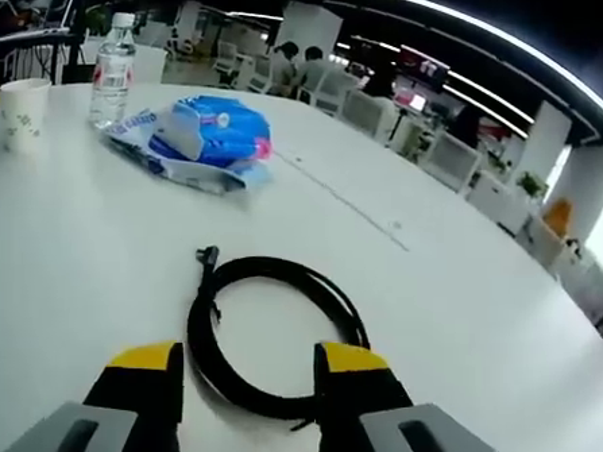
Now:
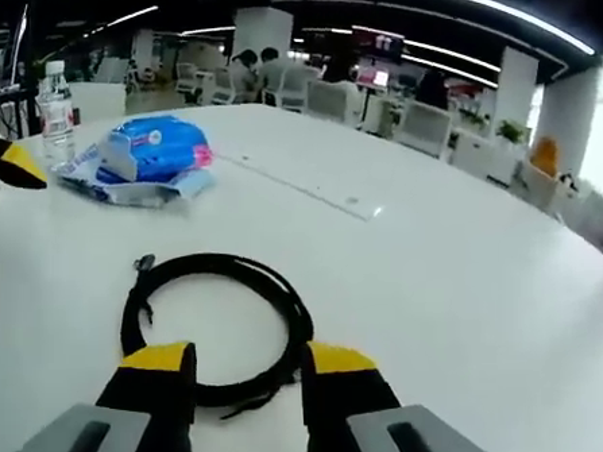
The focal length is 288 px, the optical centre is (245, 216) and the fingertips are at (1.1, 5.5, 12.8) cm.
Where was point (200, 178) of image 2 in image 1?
[260, 172]
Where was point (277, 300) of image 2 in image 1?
[339, 320]
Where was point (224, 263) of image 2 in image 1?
[291, 271]
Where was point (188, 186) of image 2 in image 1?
[251, 179]
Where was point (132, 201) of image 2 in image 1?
[190, 181]
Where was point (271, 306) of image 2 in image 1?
[333, 326]
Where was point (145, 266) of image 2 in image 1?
[210, 259]
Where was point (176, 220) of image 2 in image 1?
[234, 212]
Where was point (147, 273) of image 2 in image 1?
[214, 268]
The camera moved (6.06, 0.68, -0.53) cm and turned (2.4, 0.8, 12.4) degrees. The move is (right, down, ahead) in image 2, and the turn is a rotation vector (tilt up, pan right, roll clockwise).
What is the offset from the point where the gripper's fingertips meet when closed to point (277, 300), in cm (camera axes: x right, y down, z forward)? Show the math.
Same point in image 1: (339, 320)
Lens distortion: too large to triangulate
Estimated depth ≈ 21.3 cm
Right of the camera ≈ 2.4 cm
Down from the camera ≈ 6.4 cm
From the fingertips = (right, down, depth) − fingertips = (2.4, 6.4, 21.3) − (1.1, 5.5, 12.8) = (1.3, 0.9, 8.5) cm
Between the fingers? no
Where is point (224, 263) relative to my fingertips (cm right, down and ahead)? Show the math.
Same point in image 1: (291, 271)
Lens distortion: small
Without the rotation = (291, 271) rotated by (-2.4, -0.8, -12.4) degrees = (299, 273)
Parallax in x = 299 − 224 = 75 px
Pixels from centre = 299 − 245 = 54 px
Depth = (focal length × move right − pixels from centre × move ahead) ÷ parallax = (288 × 6.06 − 54 × (-0.53)) ÷ 75 = (1745.28 − (-28.62)) ÷ 75 = 1773.9 ÷ 75 = 23.7 cm
Right of the camera = (x − centre x) × depth ÷ focal length = (224 − 245) × 23.7 ÷ 288 = -1.7 cm
Down from the camera = (y − centre y) × depth ÷ focal length = (263 − 216) × 23.7 ÷ 288 = 3.9 cm
From the fingertips = (right, down, depth) − fingertips = (-1.7, 3.9, 23.7) − (1.1, 5.5, 12.8) = (-2.8, -1.6, 10.9) cm
Between the fingers? no
